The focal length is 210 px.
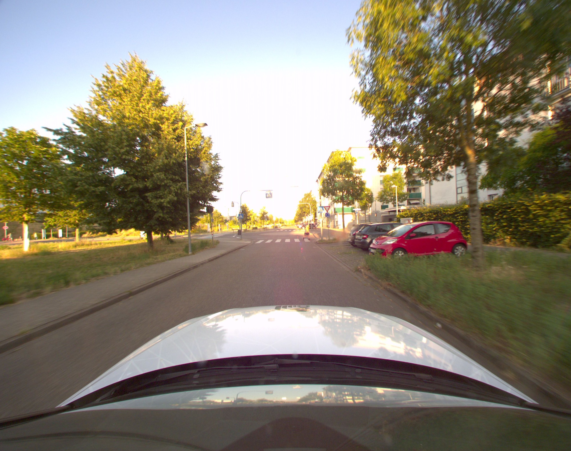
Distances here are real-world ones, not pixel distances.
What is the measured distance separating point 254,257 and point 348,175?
11.0 metres

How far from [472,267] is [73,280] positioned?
1054 centimetres

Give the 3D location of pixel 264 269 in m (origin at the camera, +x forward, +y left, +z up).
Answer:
(7.69, 0.90, -1.61)

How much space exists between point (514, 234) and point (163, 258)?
16.0 meters

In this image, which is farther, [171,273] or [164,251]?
[164,251]

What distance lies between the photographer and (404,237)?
7969mm

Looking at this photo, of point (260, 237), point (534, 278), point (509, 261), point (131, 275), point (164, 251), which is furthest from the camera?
point (260, 237)

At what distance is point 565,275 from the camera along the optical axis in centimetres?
396

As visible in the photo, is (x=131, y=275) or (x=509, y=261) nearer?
(x=509, y=261)

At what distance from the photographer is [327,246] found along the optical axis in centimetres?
1511

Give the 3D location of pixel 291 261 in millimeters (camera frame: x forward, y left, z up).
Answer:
(9363, -71, -1599)

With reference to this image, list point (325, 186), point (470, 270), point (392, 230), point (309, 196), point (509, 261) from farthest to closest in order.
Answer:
point (309, 196) → point (325, 186) → point (392, 230) → point (509, 261) → point (470, 270)

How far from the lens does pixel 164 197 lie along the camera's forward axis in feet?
36.6

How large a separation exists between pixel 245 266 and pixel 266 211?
5096 cm

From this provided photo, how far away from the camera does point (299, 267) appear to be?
25.7ft

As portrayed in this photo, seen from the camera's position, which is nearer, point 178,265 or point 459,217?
point 178,265

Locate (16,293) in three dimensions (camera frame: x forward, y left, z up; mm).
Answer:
(4625, 5911, -1472)

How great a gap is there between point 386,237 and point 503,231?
6.14 metres

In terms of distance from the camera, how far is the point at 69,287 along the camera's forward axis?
561 centimetres

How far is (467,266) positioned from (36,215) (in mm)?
25723

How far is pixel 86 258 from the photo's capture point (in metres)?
12.4

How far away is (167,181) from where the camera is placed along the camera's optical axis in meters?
10.8

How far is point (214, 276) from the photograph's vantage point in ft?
22.7
